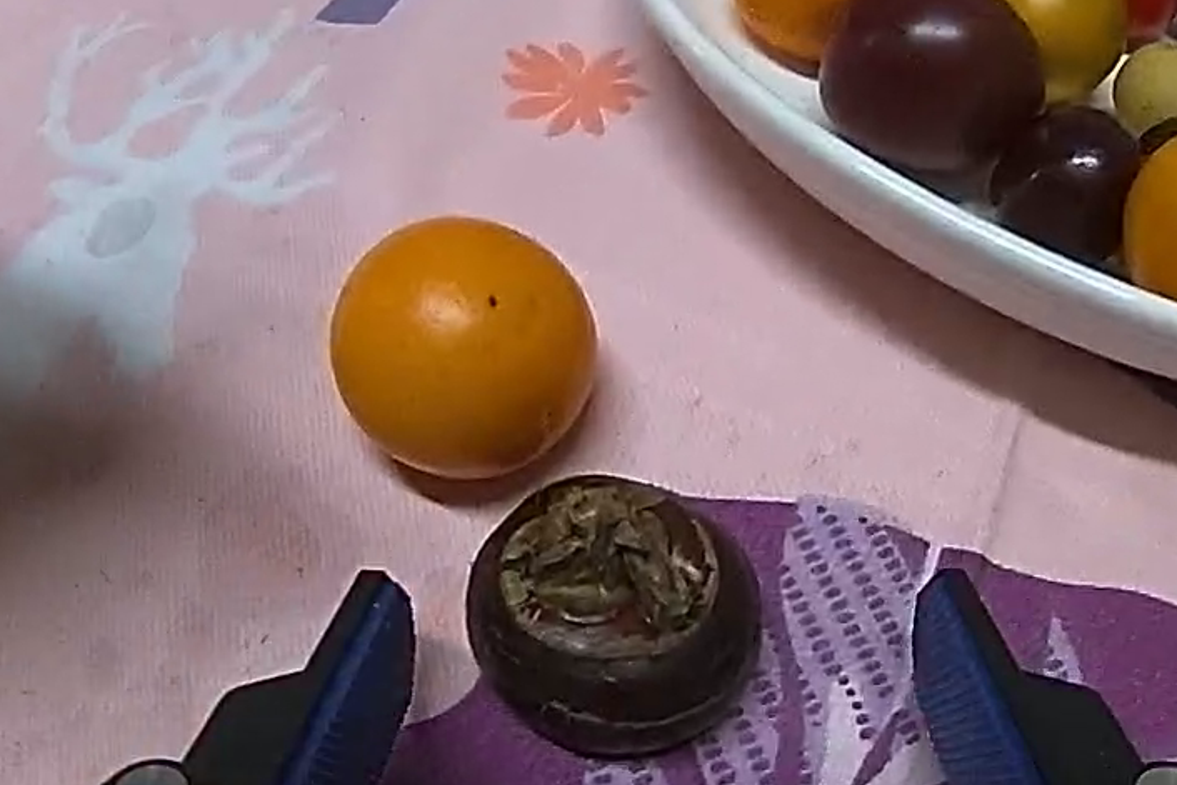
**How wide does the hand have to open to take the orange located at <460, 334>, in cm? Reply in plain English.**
I'd estimate 3.8 cm.

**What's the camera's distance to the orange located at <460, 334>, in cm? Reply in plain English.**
Approximately 13.4 cm.

